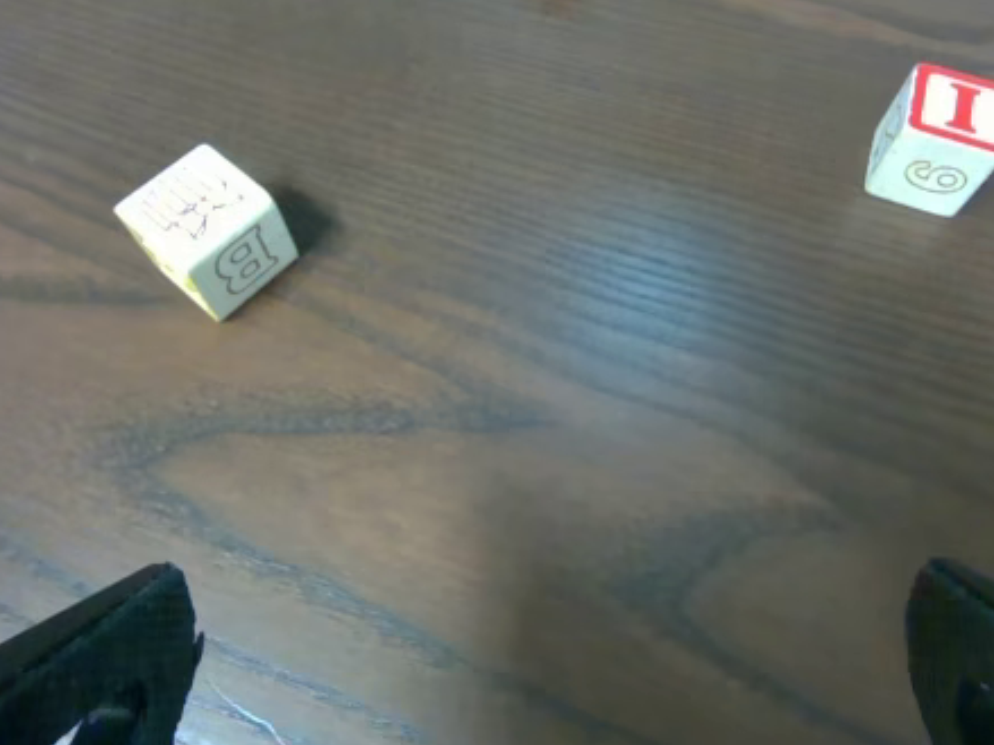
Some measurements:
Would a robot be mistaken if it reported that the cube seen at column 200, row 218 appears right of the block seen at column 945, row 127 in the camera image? yes
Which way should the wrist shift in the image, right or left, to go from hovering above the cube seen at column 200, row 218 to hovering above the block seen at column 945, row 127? right
